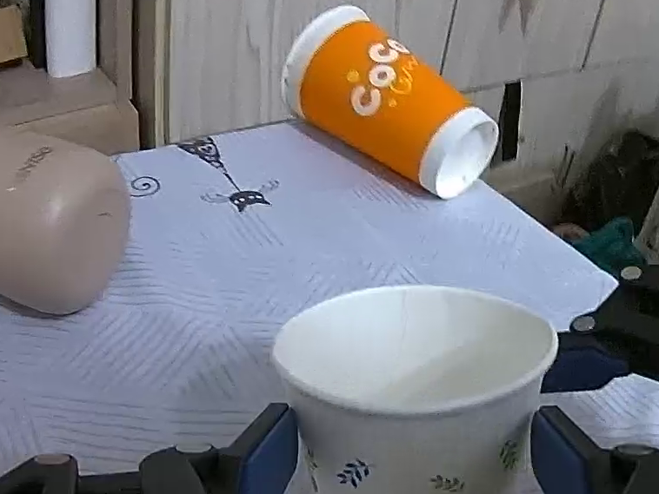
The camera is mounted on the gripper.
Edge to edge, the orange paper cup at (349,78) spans 7.0 cm.
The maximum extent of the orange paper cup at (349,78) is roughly 15.0 cm.
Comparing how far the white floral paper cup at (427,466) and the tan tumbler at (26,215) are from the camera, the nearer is the white floral paper cup.
